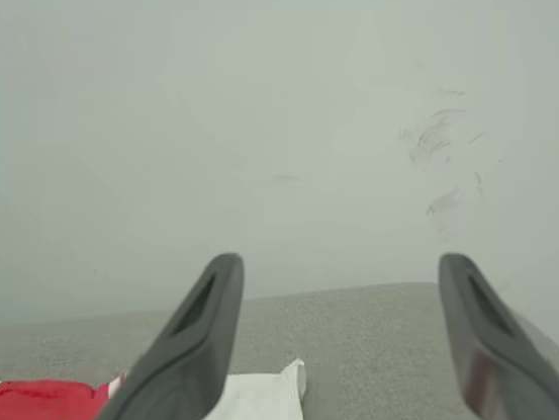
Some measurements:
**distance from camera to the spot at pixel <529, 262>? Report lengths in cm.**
Looks like 69.2 centimetres.

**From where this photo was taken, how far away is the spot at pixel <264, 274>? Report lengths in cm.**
Maybe 63.8 centimetres.

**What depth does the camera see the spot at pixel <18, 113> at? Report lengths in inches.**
The spot at pixel <18, 113> sits about 21.6 inches away.

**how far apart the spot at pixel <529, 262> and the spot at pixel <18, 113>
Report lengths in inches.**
26.8 inches

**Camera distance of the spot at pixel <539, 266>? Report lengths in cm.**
Somewhere near 69.7 centimetres.

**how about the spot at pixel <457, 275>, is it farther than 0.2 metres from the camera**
no

